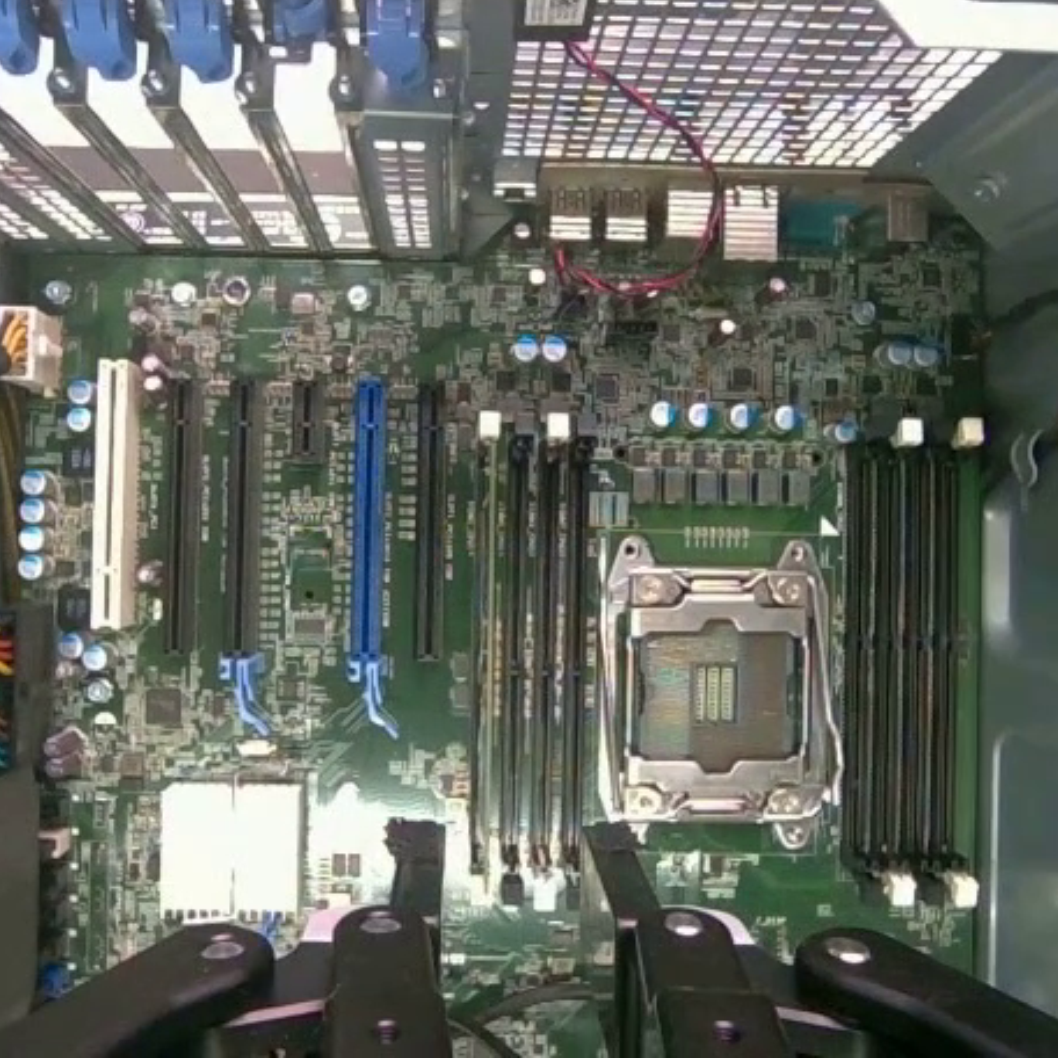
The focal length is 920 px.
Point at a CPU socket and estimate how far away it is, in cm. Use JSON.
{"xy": [715, 653], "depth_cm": 30.3}
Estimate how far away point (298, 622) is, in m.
0.303
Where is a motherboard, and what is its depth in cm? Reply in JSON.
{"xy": [479, 548], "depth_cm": 30.4}
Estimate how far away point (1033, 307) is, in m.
0.272
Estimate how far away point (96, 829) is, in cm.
30.1
